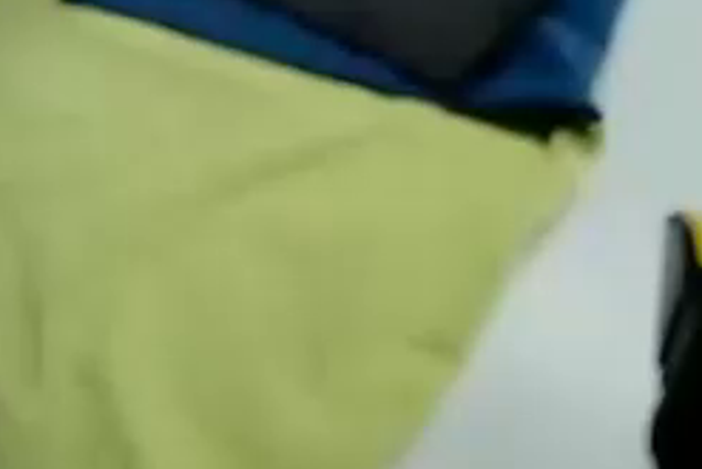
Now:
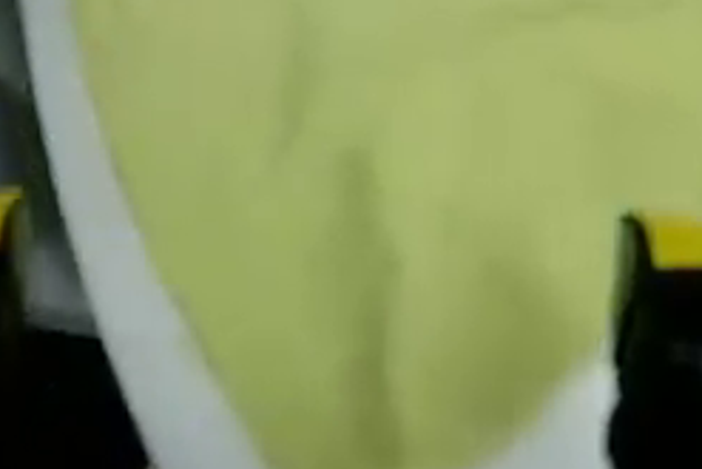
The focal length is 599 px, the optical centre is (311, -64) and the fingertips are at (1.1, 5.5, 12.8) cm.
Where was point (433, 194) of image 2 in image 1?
[161, 395]
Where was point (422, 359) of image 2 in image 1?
out of view
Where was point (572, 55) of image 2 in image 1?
[264, 227]
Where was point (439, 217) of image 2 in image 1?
[173, 408]
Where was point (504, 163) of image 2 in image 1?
[218, 349]
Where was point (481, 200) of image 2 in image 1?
[205, 387]
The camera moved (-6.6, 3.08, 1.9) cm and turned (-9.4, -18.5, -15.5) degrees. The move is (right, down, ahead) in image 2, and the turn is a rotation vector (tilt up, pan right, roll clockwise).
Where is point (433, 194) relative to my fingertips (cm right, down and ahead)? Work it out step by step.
In image 1: (161, 395)
Lens distortion: too large to triangulate
Estimated depth: about 16.4 cm
Right of the camera: about 3.6 cm
Down from the camera: about 7.7 cm
From the fingertips = (right, down, depth) - fingertips = (3.6, 7.7, 16.4) - (1.1, 5.5, 12.8) = (2.5, 2.2, 3.6) cm
If I closed now, would that point be between the fingertips? no
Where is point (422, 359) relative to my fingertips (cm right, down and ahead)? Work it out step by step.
In image 1: out of view, so can't triangulate
Estimated depth: about 12.6 cm
Right of the camera: about 2.9 cm
Down from the camera: about 11.0 cm
From the fingertips = (right, down, depth) - fingertips = (2.9, 11.0, 12.6) - (1.1, 5.5, 12.8) = (1.8, 5.5, -0.2) cm
If I closed now, would that point be between the fingertips? no
